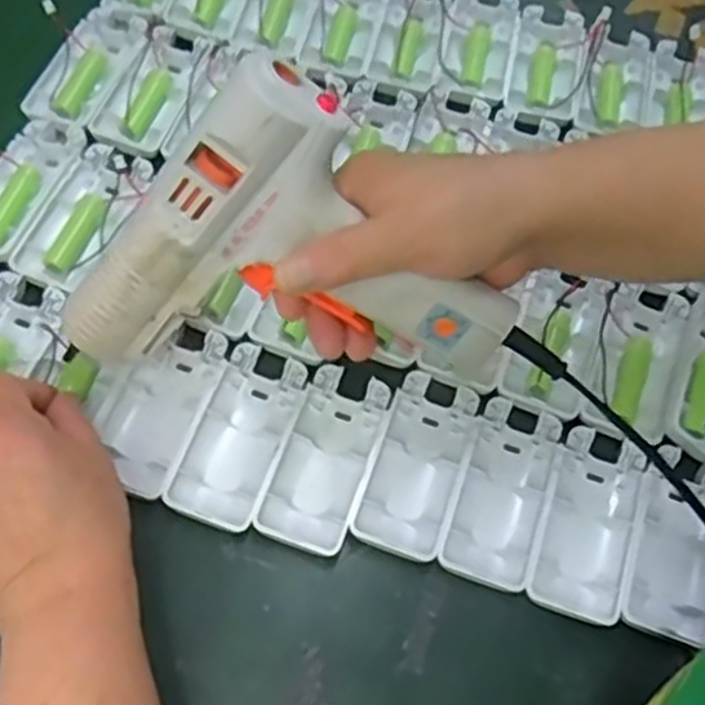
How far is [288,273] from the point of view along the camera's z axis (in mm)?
348

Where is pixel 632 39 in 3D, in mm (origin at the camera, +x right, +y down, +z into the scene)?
(192, -215, 577)

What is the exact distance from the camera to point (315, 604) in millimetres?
411

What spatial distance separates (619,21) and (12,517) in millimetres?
502

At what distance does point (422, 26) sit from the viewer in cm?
57.4

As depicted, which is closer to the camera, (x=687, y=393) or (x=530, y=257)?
(x=530, y=257)

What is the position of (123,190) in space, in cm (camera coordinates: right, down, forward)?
(-13.4, -9.5, 49.5)

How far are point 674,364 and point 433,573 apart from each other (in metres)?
0.173

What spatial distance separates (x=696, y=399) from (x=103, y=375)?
0.315 metres

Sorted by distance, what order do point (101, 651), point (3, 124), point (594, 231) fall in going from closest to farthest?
1. point (101, 651)
2. point (594, 231)
3. point (3, 124)

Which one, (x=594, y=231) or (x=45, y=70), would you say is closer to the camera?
(x=594, y=231)

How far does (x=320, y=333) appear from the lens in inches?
15.53

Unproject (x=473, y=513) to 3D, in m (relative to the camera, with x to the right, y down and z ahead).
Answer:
(0.061, 0.082, 0.429)

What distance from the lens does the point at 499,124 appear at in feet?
1.756

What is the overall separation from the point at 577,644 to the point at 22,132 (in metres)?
0.427

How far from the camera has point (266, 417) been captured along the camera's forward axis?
1.464ft

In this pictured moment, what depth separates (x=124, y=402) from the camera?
448mm

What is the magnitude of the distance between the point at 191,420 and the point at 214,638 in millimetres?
109

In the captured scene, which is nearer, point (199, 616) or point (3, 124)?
point (199, 616)

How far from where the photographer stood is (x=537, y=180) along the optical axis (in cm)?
34.6

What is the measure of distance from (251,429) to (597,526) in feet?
0.612

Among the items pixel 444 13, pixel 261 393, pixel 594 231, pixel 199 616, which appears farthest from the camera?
pixel 444 13

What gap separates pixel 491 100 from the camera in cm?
54.5
